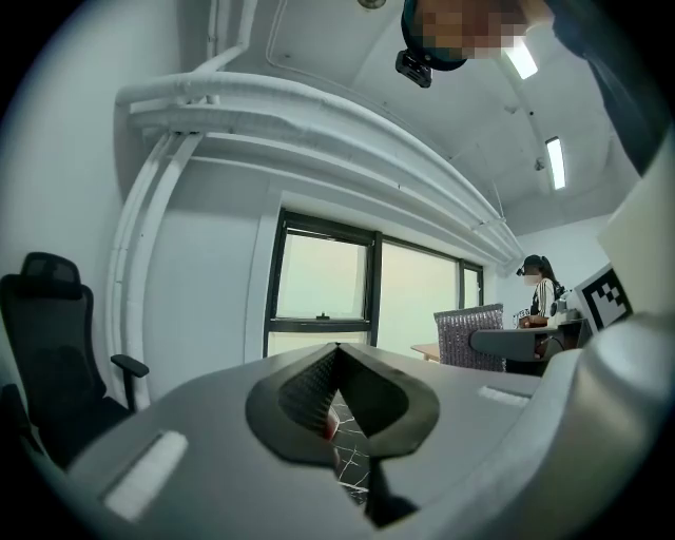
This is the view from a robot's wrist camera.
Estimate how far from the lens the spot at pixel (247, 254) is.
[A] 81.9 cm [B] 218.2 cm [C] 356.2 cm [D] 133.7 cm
[A] 81.9 cm
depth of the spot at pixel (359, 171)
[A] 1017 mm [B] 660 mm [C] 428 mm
[A] 1017 mm
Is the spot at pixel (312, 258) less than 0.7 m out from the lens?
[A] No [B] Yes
[A] No
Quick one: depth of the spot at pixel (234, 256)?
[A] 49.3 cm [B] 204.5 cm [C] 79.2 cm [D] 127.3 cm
[C] 79.2 cm
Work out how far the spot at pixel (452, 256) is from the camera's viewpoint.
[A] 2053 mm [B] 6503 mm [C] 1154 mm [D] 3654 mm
[A] 2053 mm
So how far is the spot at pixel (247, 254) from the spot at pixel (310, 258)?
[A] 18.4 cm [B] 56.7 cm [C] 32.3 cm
[B] 56.7 cm
